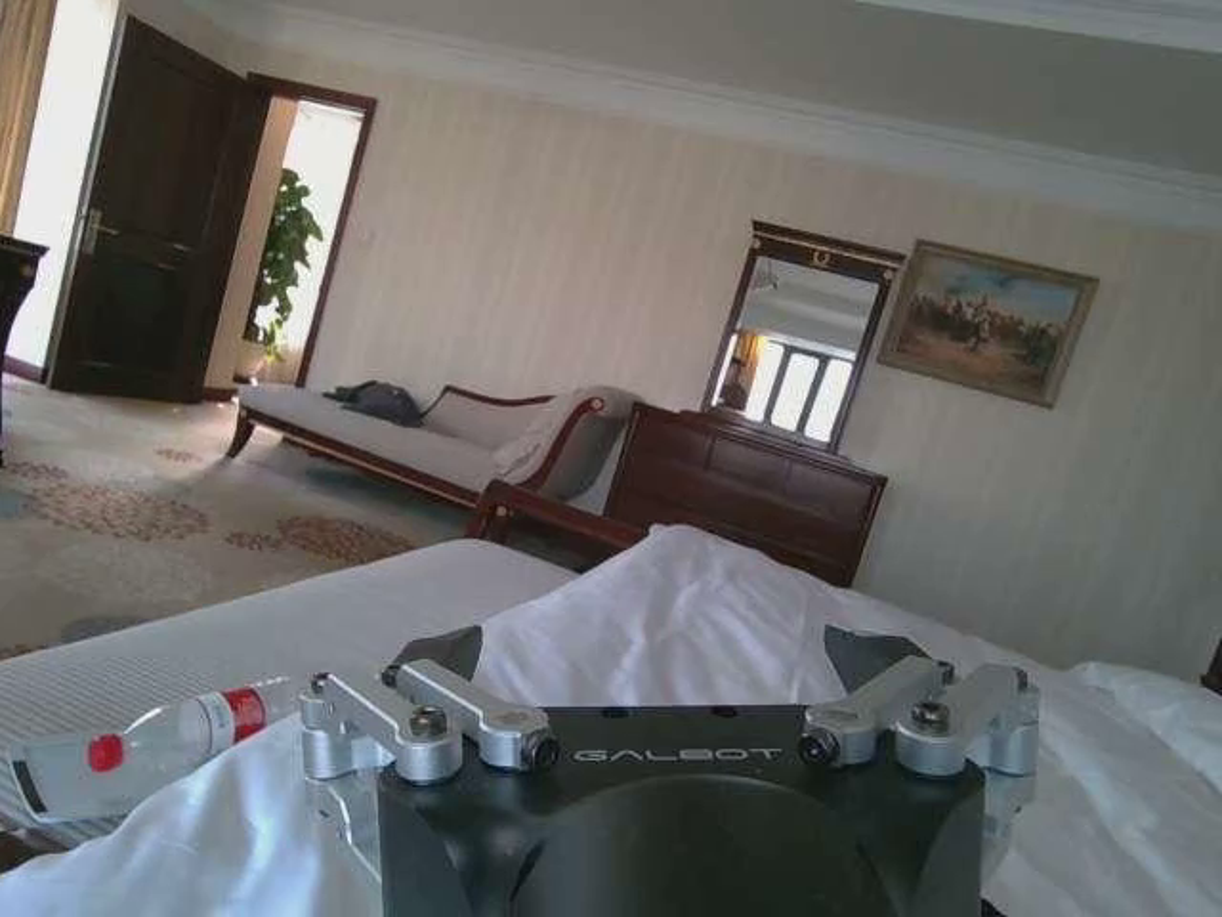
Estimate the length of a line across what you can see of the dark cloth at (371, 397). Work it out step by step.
Physical size ≈ 47.6 cm
Opposite edges: (337, 387), (421, 413)
Size in the image = sqrt((421 - 337)^2 + (413 - 387)^2) = 88 px
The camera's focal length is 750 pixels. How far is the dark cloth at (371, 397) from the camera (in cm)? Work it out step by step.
Depth = focal length * physical size / size in the image = 750 * 47.6 / 88 = 405.7 cm
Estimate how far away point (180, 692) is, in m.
0.89
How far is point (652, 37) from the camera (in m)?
3.36
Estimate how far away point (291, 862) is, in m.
0.41
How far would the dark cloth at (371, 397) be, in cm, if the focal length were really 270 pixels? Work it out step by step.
Depth = focal length * physical size / size in the image = 270 * 47.6 / 88 = 146.0 cm
